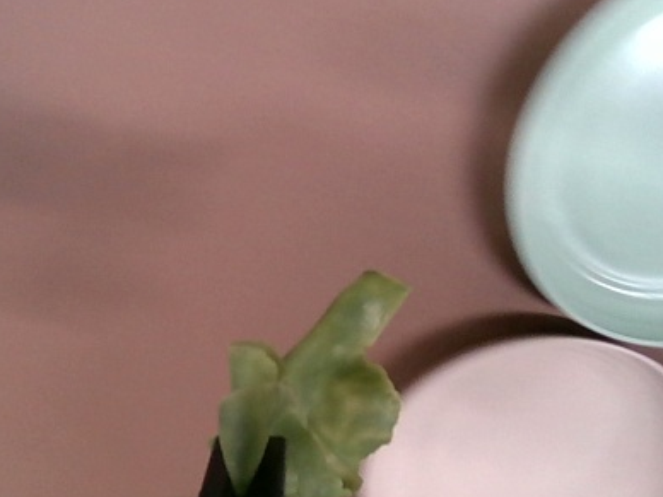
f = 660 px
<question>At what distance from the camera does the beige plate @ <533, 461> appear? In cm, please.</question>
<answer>40.9 centimetres</answer>
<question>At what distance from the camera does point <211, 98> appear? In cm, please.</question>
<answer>30.6 centimetres</answer>
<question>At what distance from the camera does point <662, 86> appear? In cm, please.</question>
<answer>31.3 centimetres</answer>
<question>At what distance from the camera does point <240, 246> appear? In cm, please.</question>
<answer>34.0 centimetres</answer>
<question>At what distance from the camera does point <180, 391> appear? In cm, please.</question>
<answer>37.9 centimetres</answer>
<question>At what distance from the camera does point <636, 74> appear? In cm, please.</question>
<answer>30.9 centimetres</answer>
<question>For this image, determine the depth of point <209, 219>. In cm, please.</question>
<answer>33.2 centimetres</answer>
